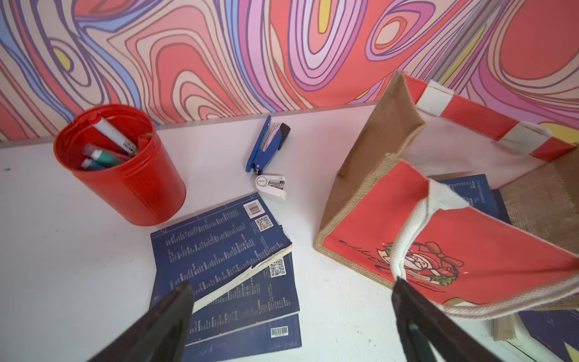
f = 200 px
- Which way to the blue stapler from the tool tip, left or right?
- Left for the blue stapler.
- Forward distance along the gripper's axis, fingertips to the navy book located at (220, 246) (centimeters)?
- Approximately 17.7 cm.
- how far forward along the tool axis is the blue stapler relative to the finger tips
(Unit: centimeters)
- 41.3 cm or so.
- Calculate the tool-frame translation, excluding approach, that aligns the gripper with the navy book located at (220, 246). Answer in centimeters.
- Move 11.1 cm left and 14.7 cm down.
